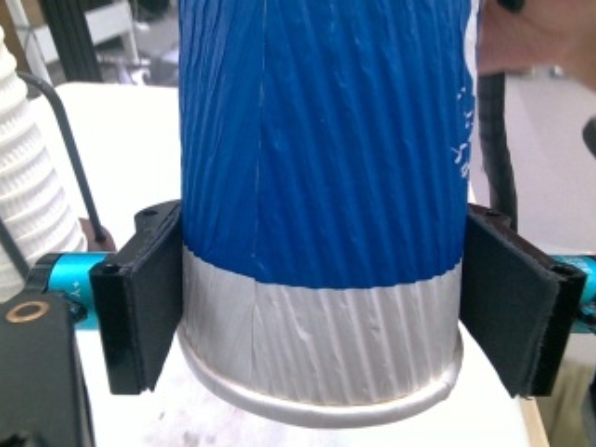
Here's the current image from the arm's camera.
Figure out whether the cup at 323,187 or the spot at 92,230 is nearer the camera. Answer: The cup at 323,187, I think.
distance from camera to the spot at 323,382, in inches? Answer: Its depth is about 2.9 inches.
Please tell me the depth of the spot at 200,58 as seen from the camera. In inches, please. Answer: Its depth is about 2.9 inches.
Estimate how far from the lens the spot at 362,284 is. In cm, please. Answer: Around 7.3 centimetres.
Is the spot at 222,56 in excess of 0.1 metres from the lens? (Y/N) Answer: N
